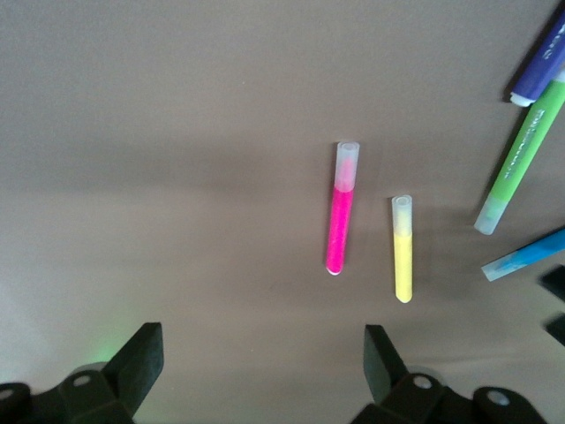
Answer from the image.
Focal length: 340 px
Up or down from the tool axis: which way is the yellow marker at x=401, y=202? up
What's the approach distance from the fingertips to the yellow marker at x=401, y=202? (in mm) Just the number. 121
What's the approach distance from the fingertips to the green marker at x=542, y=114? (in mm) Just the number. 71
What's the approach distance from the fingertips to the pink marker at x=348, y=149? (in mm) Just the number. 89
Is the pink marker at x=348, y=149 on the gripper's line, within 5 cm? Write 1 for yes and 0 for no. 0
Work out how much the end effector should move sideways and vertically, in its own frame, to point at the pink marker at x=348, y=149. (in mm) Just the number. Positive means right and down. 55, -102
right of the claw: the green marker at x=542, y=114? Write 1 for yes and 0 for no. 1
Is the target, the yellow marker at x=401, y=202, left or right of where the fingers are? right
